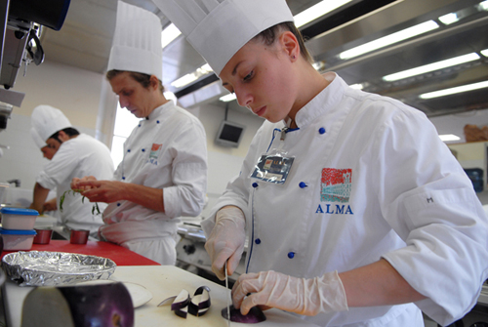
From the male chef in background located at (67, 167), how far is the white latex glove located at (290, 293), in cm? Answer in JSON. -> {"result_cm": 187.8}
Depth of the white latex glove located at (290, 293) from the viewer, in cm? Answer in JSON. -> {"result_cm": 95.1}
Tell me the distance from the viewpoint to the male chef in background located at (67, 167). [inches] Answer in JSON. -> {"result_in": 97.8}
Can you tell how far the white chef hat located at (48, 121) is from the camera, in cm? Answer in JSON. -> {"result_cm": 297.4}
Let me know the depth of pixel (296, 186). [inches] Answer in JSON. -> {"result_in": 44.4}
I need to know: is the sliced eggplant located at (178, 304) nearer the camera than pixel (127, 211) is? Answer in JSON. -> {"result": true}
